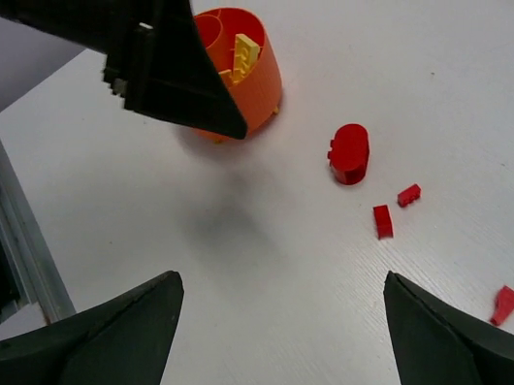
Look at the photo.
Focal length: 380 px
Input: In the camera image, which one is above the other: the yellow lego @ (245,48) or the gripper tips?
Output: In the camera image, the yellow lego @ (245,48) is above the gripper tips.
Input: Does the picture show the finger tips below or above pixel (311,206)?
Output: In the picture, the finger tips are below pixel (311,206).
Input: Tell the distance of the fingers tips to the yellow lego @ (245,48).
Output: Distance is 14.0 in.
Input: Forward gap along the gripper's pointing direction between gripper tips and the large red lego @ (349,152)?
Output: Looks like 10.2 in.
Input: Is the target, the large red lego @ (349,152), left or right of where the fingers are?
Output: Looks like right.
